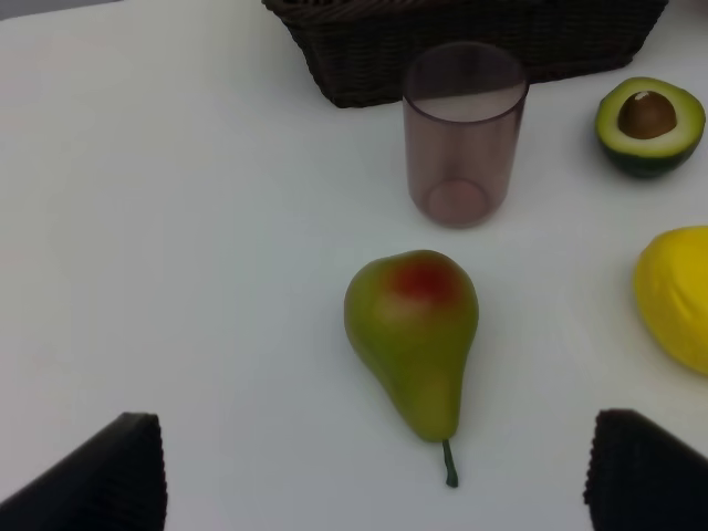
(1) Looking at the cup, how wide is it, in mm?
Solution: The estimated width of the cup is 66 mm.
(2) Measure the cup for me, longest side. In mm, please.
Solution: The length of the cup is about 111 mm.
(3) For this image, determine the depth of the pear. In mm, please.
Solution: The camera sees the pear at a depth of 333 mm.
